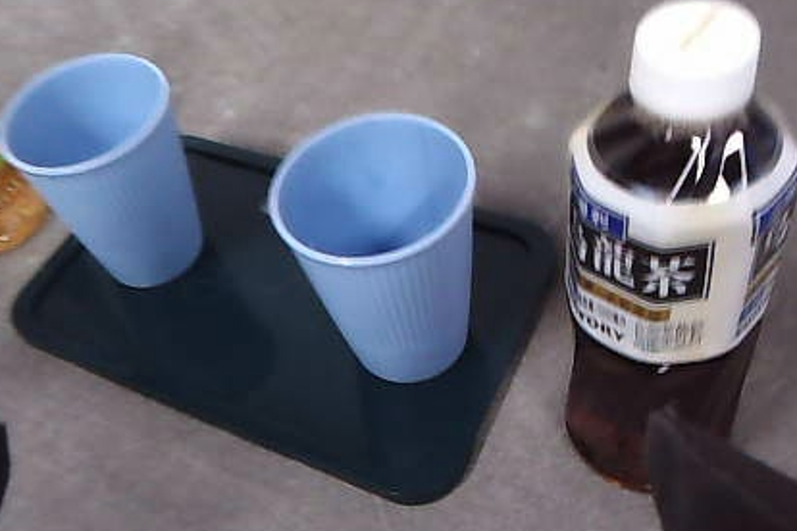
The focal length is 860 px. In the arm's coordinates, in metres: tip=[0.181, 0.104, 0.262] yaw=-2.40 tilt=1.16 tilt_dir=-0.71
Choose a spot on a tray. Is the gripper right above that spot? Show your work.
Tray: pixel (235, 343)
Spot straight below the gripper: below the picture
Gap right in the picture ≈ -0.105 m
Gap up in the picture ≈ 0.198 m
Picture right, in the arm's axes = (cos(yaw), sin(yaw)) = (cos(-2.40), sin(-2.40)) = (-0.737, -0.675)
Picture up, in the arm's axes = (-sin(yaw), cos(yaw)) = (0.675, -0.737)
Move = gap right × picture right + gap up × picture up = -0.105 × (-0.737, -0.675) + 0.198 × (0.675, -0.737) = (0.211, -0.075) m
Target = tip + move = (0.181, 0.104) + (0.211, -0.075) = (0.392, 0.029) m
Distance to move = √(0.211² + (-0.075)²) = 0.224 m
Lined up (within 0.02 m)? 0.224 ≥ 0.02, so no
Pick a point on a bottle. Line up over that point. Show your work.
Bottle: pixel (684, 168)
Spot straight below the gripper: below the picture
Gap right in the picture ≈ 0.083 m
Gap up in the picture ≈ 0.118 m
Picture right, in the arm's axes = (cos(yaw), sin(yaw)) = (cos(-2.40), sin(-2.40)) = (-0.737, -0.675)
Picture up, in the arm's axes = (-sin(yaw), cos(yaw)) = (0.675, -0.737)
Move = gap right × picture right + gap up × picture up = 0.083 × (-0.737, -0.675) + 0.118 × (0.675, -0.737) = (0.018, -0.143) m
Target = tip + move = (0.181, 0.104) + (0.018, -0.143) = (0.199, -0.039) m
Distance to move = √(0.018² + (-0.143)²) = 0.144 m
Lined up to begin with (within 0.02 m)? 0.144 ≥ 0.02, so no
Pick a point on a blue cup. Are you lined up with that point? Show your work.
Blue cup: pixel (89, 129)
Spot straight below the gripper: below the picture
Gap right in the picture ≈ -0.166 m
Gap up in the picture ≈ 0.289 m
Picture right, in the arm's axes = (cos(yaw), sin(yaw)) = (cos(-2.40), sin(-2.40)) = (-0.737, -0.675)
Picture up, in the arm's axes = (-sin(yaw), cos(yaw)) = (0.675, -0.737)
Move = gap right × picture right + gap up × picture up = -0.166 × (-0.737, -0.675) + 0.289 × (0.675, -0.737) = (0.317, -0.101) m
Target = tip + move = (0.181, 0.104) + (0.317, -0.101) = (0.498, 0.003) m
Distance to move = √(0.317² + (-0.101)²) = 0.333 m
Lined up (within 0.02 m)? 0.333 ≥ 0.02, so no
